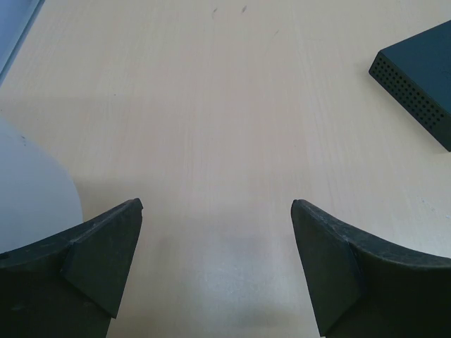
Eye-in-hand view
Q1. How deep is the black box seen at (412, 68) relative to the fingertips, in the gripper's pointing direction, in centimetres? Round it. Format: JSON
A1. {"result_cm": 12}

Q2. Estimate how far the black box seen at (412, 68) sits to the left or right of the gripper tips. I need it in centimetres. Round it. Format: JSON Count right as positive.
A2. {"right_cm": 16}

